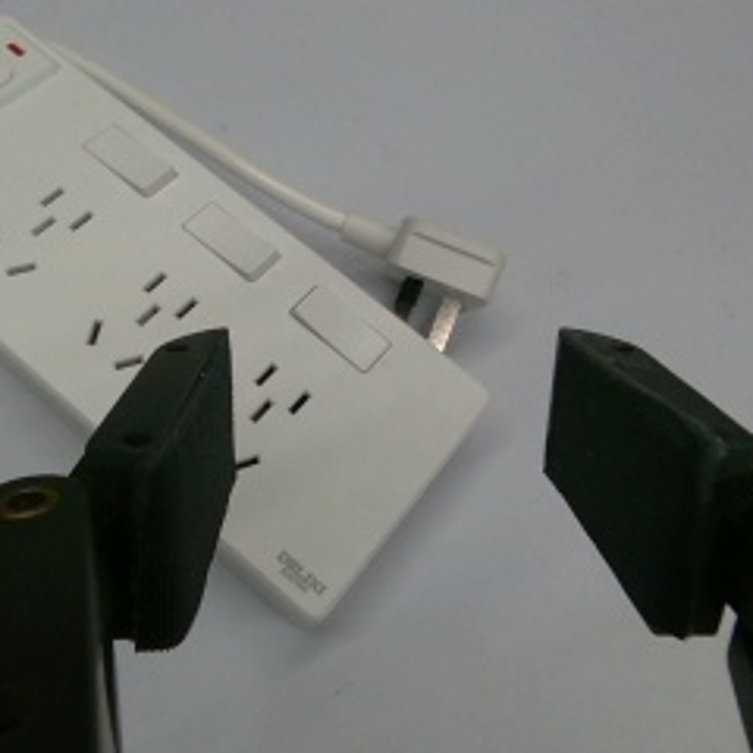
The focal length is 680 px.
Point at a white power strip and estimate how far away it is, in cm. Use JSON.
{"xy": [76, 265], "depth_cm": 20.5}
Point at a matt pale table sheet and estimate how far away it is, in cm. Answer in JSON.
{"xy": [704, 158], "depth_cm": 29.5}
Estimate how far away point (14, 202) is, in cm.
21.0
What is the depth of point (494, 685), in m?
0.20
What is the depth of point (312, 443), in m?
0.19
